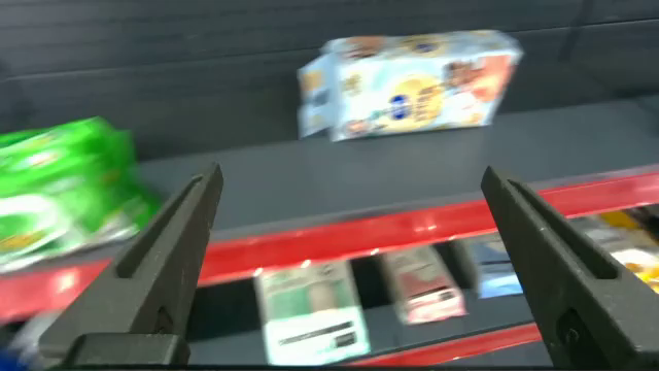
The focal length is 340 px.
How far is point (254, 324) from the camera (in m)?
0.687
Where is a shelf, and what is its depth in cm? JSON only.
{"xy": [309, 175], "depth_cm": 40.8}
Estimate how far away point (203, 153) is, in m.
0.455
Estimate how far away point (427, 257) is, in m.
0.735
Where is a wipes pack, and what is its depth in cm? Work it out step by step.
Location: (412, 82)
Edge pixels: (405, 36), (415, 131)
Size in pixels = sqrt((415 - 405)^2 + (131 - 36)^2) = 96 px
Real size ≈ 11.2 cm
Depth = focal length * real size / size in pixels = 340 * 11.2 / 96 = 39.7 cm
